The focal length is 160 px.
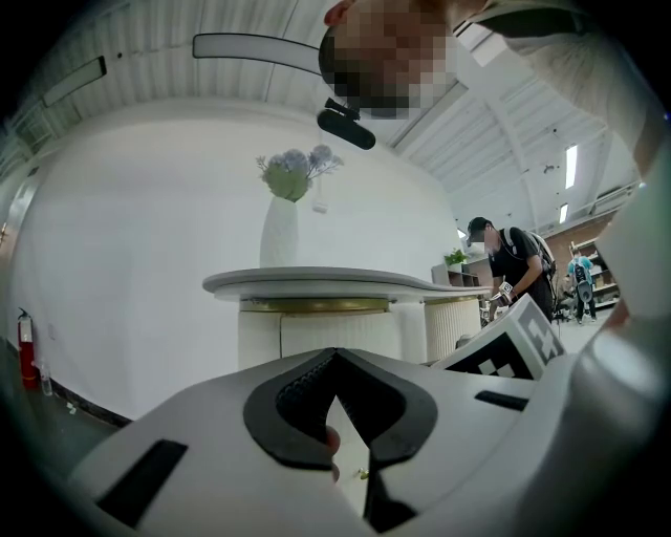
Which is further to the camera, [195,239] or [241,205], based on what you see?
[241,205]

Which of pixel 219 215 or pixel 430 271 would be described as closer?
pixel 219 215

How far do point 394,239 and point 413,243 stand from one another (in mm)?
233

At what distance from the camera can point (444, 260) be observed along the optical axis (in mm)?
1446

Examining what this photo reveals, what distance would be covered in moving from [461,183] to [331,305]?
331.9cm

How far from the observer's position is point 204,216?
2.112 feet

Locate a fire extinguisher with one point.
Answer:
[26, 345]

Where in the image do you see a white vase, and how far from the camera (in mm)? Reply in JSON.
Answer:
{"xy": [280, 231], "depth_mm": 279}

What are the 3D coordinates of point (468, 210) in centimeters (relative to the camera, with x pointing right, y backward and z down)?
(303.6, -286.1, -134.3)

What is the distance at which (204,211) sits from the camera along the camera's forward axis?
0.648 m

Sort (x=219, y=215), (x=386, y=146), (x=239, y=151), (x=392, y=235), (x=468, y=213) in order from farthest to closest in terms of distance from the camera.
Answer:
(x=468, y=213), (x=386, y=146), (x=392, y=235), (x=239, y=151), (x=219, y=215)

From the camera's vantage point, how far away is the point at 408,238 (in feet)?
4.099

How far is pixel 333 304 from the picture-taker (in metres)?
0.240

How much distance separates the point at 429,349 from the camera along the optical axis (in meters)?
0.658

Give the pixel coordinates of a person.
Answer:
(516,261)

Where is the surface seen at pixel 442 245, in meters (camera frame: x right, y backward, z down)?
(1.168, -1.512, -0.249)

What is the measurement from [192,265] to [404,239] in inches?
54.98

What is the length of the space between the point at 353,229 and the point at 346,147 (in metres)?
0.878

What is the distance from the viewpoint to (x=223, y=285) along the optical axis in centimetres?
19.9

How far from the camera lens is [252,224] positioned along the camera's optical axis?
744 mm
